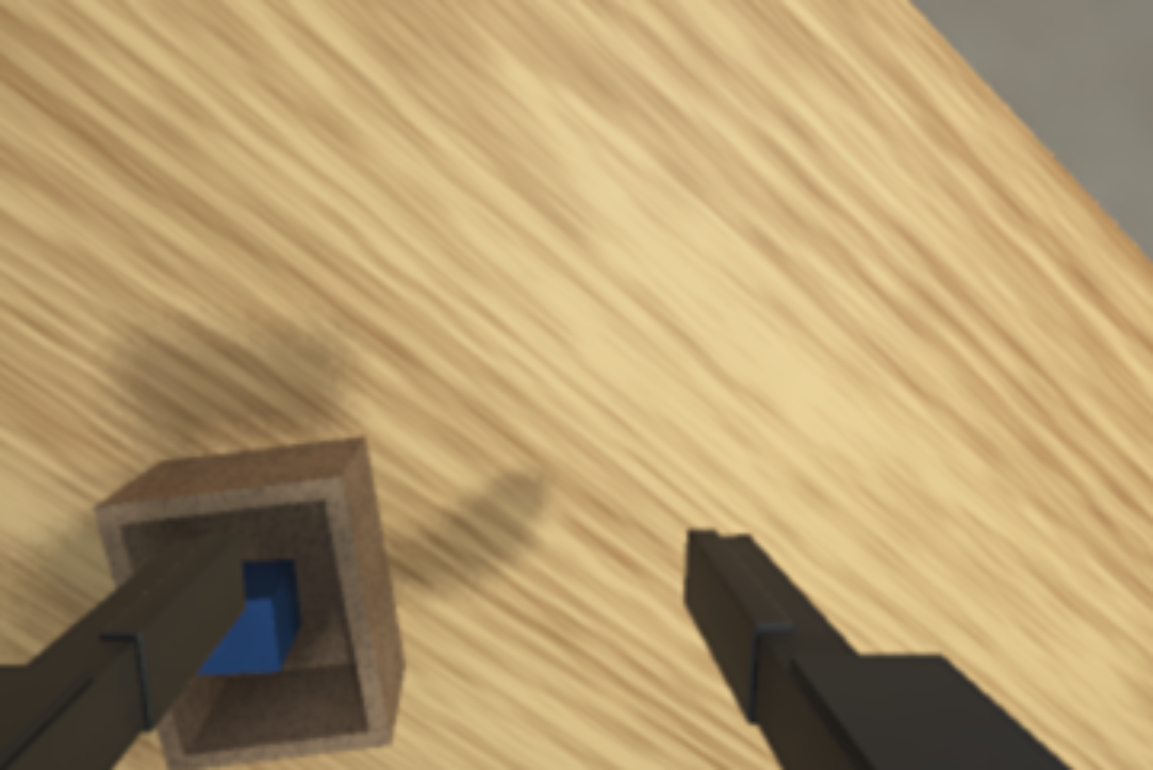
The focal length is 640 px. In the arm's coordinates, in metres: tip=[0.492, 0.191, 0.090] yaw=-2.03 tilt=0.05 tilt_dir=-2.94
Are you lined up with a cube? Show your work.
Cube: pixel (260, 621)
Where the gripper would land: (472, 424)
Error right in the picture ≈ -0.083 m
Error up in the picture ≈ -0.068 m
Picture right, in the arm's axes = (cos(yaw), sin(yaw)) = (cos(-2.03), sin(-2.03)) = (-0.443, -0.896)
Picture up, in the arm's axes = (-sin(yaw), cos(yaw)) = (0.896, -0.443)
Move = error right × picture right + error up × picture up = -0.083 × (-0.443, -0.896) + (-0.068) × (0.896, -0.443) = (-0.024, 0.104) m
Target = tip + move = (0.492, 0.191) + (-0.024, 0.104) = (0.468, 0.295) m
Distance to move = √((-0.024)² + 0.104²) = 0.107 m
Lined up (within 0.02 m)? 0.107 ≥ 0.02, so no
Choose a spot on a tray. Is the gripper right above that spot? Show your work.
Tray: pixel (298, 535)
Where the gripper would land: (472, 424)
Error right in the picture ≈ -0.076 m
Error up in the picture ≈ -0.048 m
Picture right, in the arm's axes = (cos(yaw), sin(yaw)) = (cos(-2.03), sin(-2.03)) = (-0.443, -0.896)
Picture up, in the arm's axes = (-sin(yaw), cos(yaw)) = (0.896, -0.443)
Move = error right × picture right + error up × picture up = -0.076 × (-0.443, -0.896) + (-0.048) × (0.896, -0.443) = (-0.009, 0.089) m
Target = tip + move = (0.492, 0.191) + (-0.009, 0.089) = (0.483, 0.280) m
Distance to move = √((-0.009)² + 0.089²) = 0.089 m
Lined up (within 0.02 m)? 0.089 ≥ 0.02, so no
